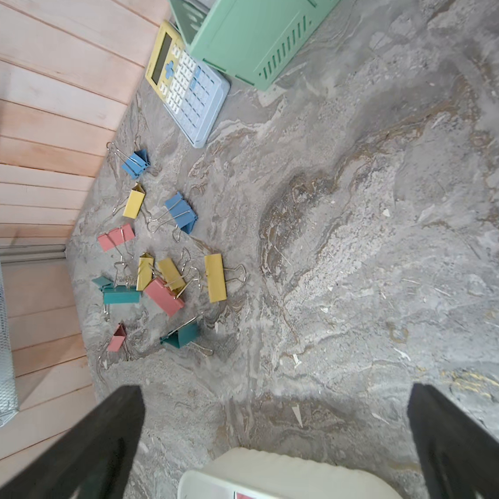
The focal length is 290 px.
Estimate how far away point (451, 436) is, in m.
0.082
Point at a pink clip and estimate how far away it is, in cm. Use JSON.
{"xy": [118, 235], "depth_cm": 48.0}
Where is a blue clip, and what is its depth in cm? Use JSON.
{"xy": [185, 217], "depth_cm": 37.9}
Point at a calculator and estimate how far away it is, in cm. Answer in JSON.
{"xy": [191, 88], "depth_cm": 35.3}
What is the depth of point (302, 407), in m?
0.282
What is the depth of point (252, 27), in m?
0.233
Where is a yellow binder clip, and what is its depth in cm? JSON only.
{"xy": [135, 197], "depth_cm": 46.4}
